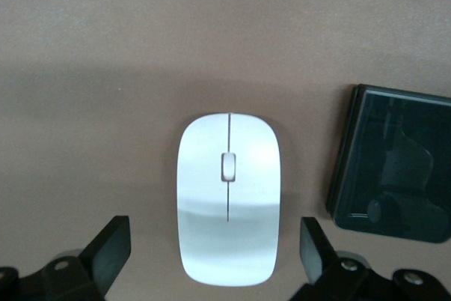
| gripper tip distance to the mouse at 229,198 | 26mm |
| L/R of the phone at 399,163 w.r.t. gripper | right |
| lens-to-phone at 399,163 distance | 158mm |
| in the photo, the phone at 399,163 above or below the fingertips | above |
